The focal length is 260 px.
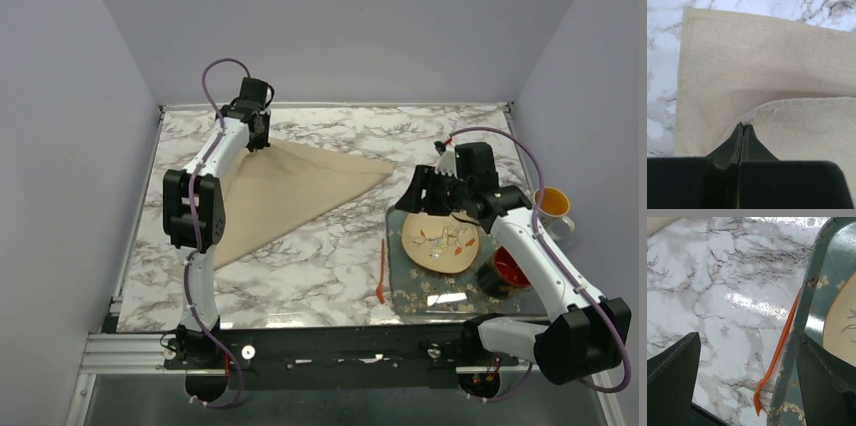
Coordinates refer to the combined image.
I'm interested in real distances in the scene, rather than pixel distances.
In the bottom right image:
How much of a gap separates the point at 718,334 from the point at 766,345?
0.077m

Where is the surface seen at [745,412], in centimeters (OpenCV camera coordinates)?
(-0.9, 13.0, 38.4)

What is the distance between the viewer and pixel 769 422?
34.4cm

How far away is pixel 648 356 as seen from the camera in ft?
1.547

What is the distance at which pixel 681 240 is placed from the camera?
37.8cm

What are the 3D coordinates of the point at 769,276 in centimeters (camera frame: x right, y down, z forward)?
(2.3, -5.6, 31.9)

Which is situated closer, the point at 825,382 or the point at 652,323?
the point at 825,382

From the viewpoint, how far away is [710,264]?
360 millimetres

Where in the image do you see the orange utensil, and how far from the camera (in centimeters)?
(778, 353), 33.2 centimeters

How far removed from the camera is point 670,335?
1.414 ft

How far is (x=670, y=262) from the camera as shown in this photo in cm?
39.8

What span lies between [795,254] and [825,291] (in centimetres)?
5.4

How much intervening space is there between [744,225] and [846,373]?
27.4 cm

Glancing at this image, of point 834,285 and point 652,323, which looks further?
point 652,323

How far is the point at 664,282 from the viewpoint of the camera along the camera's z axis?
41.3cm

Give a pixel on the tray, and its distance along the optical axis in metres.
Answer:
[814, 299], 0.292 metres

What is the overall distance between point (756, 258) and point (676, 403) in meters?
0.245

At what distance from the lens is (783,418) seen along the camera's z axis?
1.143 ft

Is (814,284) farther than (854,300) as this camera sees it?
Yes
